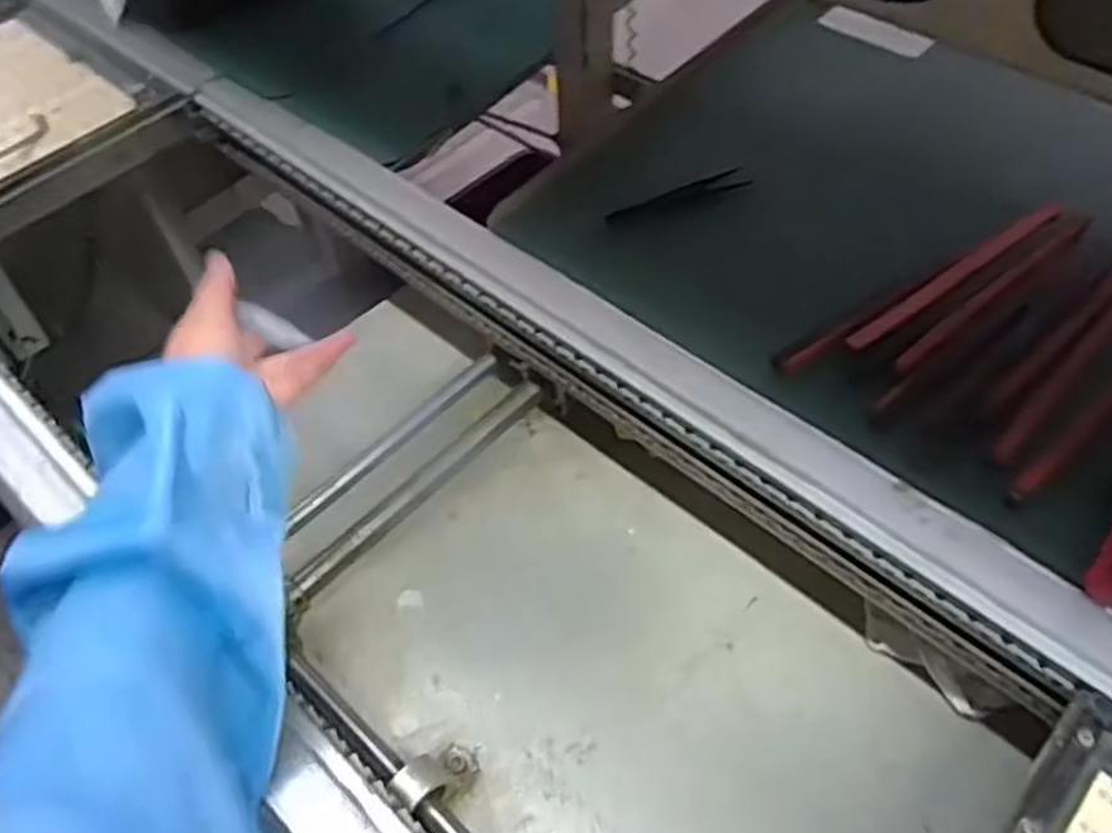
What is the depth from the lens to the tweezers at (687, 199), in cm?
67.5
